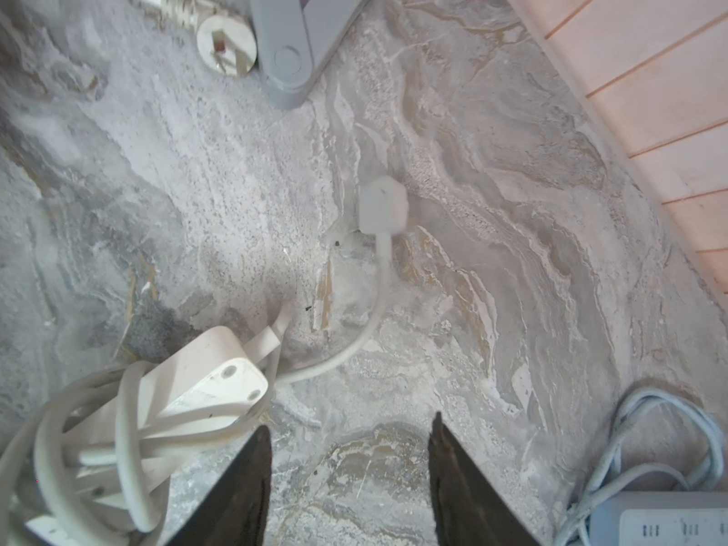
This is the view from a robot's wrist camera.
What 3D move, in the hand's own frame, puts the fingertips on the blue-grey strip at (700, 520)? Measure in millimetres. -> right by 285 mm; down by 198 mm; forward by 79 mm
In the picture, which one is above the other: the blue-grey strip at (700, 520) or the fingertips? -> the fingertips
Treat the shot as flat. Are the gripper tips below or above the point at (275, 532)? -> above
